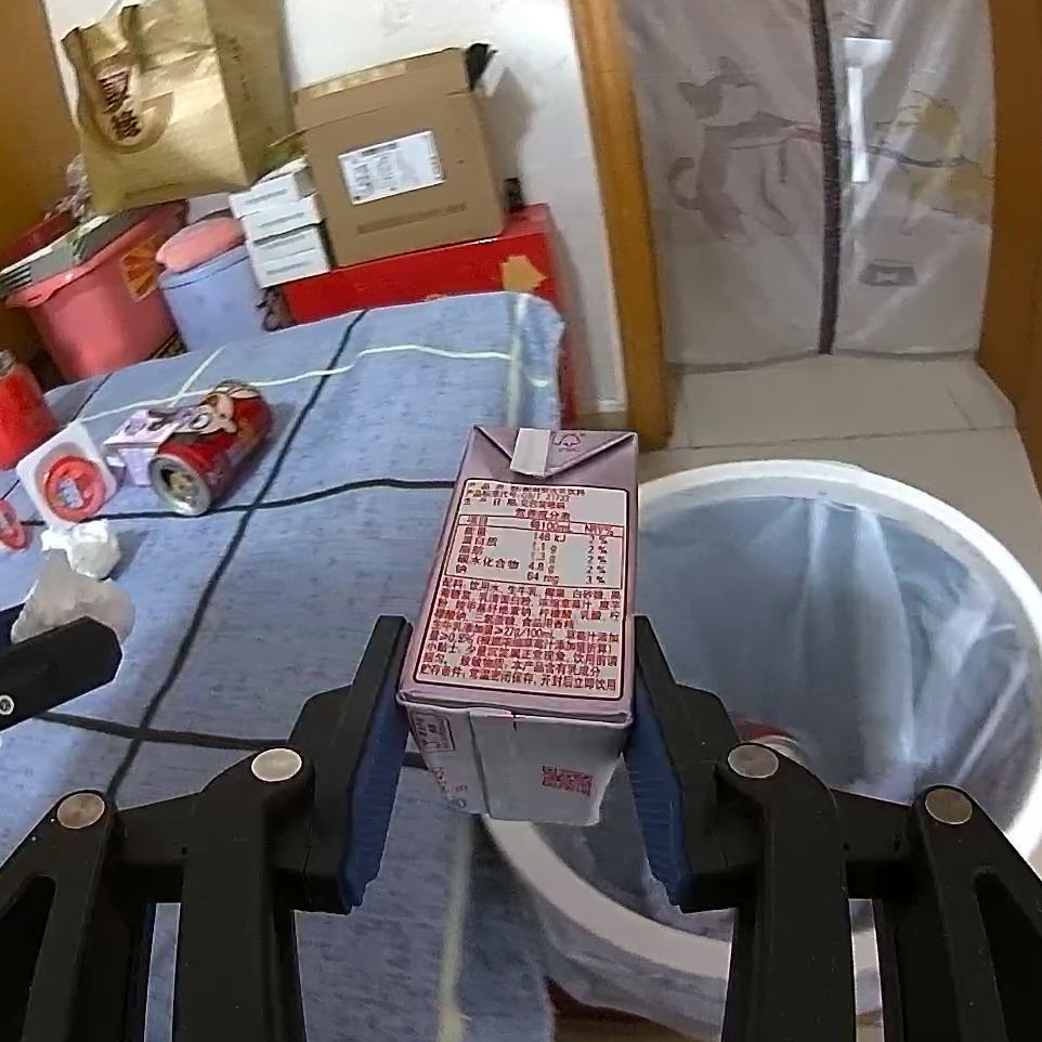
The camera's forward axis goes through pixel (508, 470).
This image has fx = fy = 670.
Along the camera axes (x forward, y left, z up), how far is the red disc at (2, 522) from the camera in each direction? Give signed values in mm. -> 387, 369, -37
